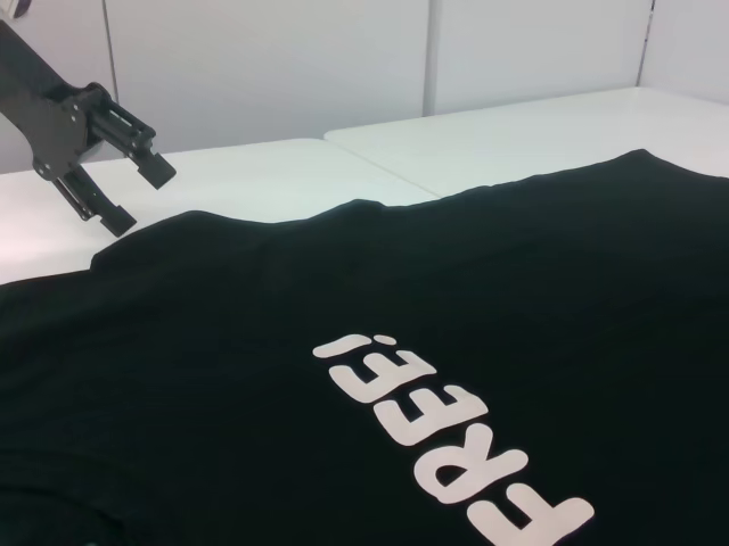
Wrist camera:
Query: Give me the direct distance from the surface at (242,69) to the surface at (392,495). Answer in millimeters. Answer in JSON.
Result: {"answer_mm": 632}
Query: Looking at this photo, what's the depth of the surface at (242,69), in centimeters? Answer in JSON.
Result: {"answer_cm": 80.9}
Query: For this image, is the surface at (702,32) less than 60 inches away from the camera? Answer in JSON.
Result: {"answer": true}
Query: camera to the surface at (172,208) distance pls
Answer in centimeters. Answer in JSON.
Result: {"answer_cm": 59.9}
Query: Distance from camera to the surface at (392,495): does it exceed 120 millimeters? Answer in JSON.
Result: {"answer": true}
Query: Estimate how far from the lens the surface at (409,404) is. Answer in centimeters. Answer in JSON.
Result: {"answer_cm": 35.3}
